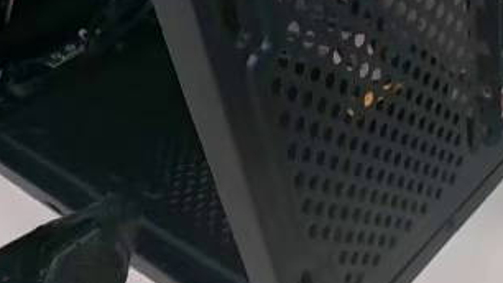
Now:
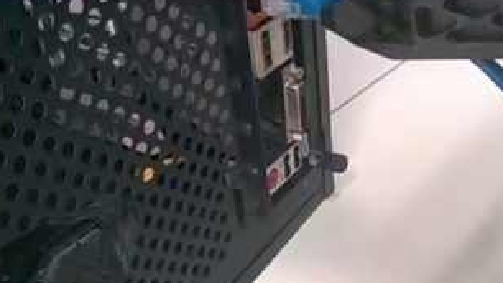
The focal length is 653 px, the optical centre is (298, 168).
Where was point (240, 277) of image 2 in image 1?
[466, 203]
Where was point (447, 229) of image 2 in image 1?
out of view
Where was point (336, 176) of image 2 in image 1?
out of view
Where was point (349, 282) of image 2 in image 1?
out of view
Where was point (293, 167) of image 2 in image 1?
out of view
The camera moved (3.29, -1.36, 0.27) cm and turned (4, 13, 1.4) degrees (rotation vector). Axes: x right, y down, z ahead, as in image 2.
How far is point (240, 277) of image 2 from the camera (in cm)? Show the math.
In image 1: (466, 203)
Lens distortion: small
Without the rotation = (466, 203) rotated by (-4, -13, -1.4) degrees = (316, 245)
Parallax in x = 316 - 240 = 76 px
Pixels from centre = 316 - 298 = 18 px
Depth = (focal length · move right - pixels from centre · move ahead) / parallax = (653 · 3.29 - 18 · 0.27) / 76 = (2148.37 - 4.86) / 76 = 2143.51 / 76 = 28.2 cm
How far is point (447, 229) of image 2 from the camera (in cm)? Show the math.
In image 1: out of view, so can't triangulate
Estimated depth ≈ 31.2 cm
